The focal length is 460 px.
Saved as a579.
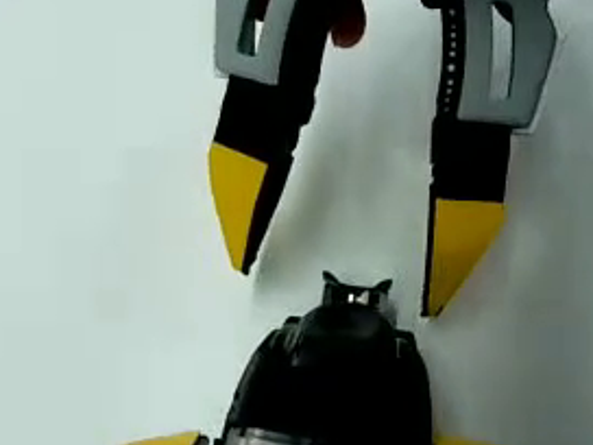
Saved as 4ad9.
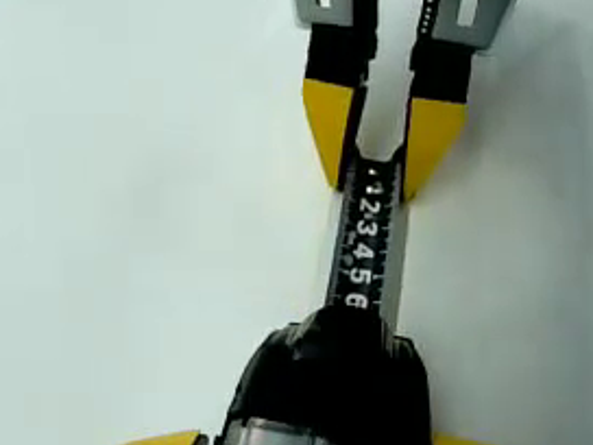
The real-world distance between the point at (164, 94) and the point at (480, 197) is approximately 18 cm.
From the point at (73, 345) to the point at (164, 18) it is 22 cm.
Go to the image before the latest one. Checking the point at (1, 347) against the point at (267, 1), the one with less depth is the point at (267, 1).
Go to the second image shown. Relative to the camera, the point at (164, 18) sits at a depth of 29 cm.
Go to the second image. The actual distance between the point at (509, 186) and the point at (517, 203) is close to 1 cm.
